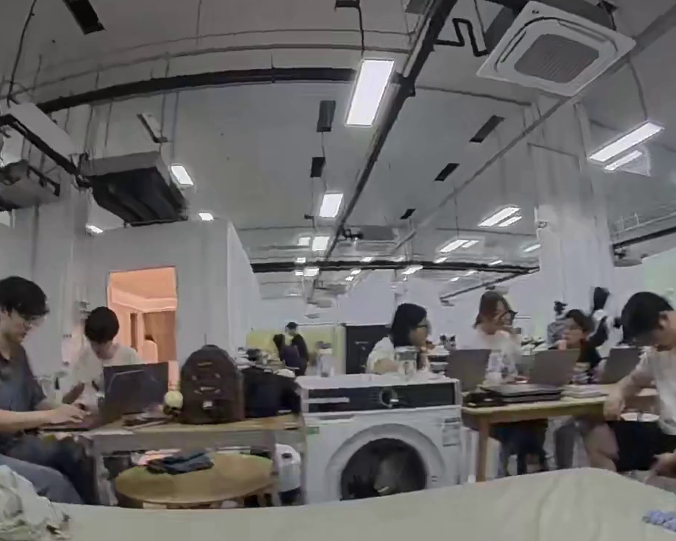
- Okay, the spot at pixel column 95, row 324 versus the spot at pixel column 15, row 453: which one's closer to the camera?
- The spot at pixel column 15, row 453.
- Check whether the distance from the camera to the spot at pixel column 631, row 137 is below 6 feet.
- No.
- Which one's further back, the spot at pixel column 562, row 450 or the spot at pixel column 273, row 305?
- The spot at pixel column 273, row 305.
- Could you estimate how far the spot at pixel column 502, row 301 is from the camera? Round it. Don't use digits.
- Eight feet.
